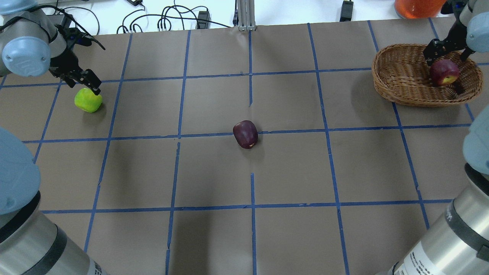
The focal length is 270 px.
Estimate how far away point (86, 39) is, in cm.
74.0
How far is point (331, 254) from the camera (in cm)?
72.0
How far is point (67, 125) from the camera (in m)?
0.940
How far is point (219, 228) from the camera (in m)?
0.767
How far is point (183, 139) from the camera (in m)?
0.890
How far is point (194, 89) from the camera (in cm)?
97.2
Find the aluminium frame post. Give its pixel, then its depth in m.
(245, 8), 0.972 m
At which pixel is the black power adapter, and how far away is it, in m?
(346, 13), 1.152 m
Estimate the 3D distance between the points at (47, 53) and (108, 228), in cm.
49.5
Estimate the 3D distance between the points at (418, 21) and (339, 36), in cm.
31.6
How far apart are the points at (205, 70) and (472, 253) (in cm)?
88.6
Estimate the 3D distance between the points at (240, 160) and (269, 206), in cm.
16.6
